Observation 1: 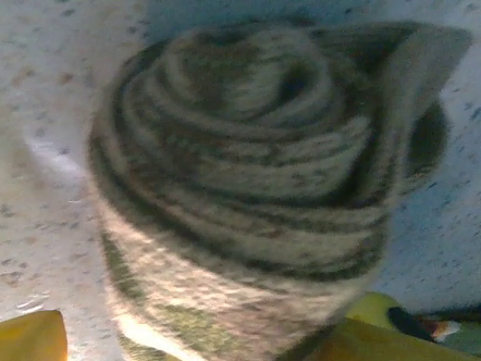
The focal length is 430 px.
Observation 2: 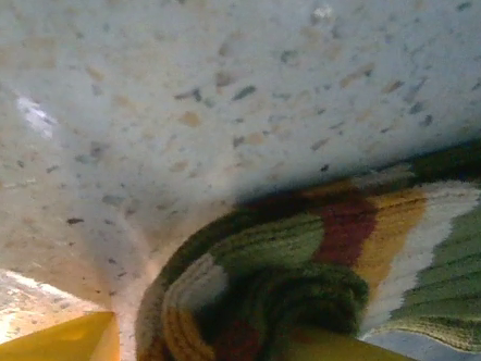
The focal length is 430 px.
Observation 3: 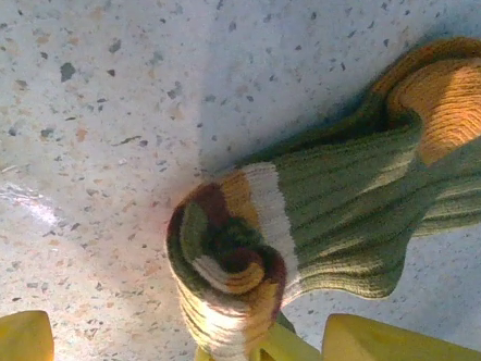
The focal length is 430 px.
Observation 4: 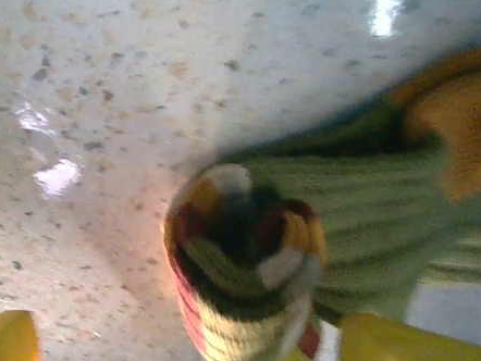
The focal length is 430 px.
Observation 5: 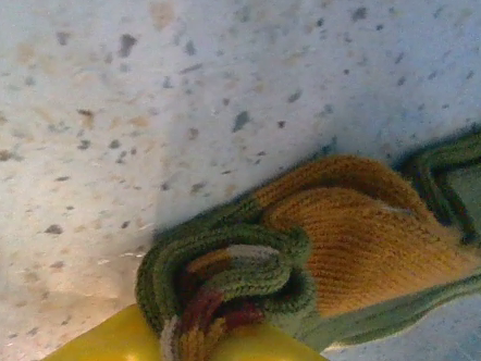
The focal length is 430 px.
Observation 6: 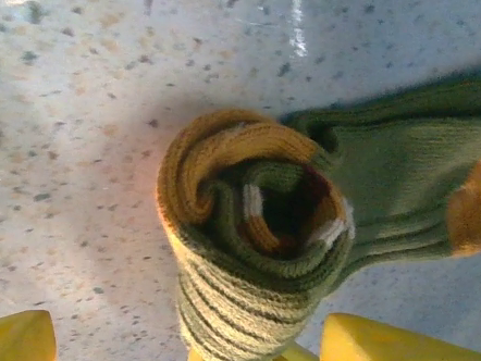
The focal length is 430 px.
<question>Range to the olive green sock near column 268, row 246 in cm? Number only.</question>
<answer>10.4</answer>
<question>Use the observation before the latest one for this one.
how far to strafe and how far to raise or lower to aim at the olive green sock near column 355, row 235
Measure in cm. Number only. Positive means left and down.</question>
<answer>(-3.8, -1.9)</answer>
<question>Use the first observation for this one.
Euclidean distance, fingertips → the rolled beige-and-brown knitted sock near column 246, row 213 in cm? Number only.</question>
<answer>4.6</answer>
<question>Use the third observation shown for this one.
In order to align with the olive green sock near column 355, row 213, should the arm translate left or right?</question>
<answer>right</answer>
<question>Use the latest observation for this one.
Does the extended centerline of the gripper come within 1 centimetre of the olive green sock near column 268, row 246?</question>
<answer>nope</answer>
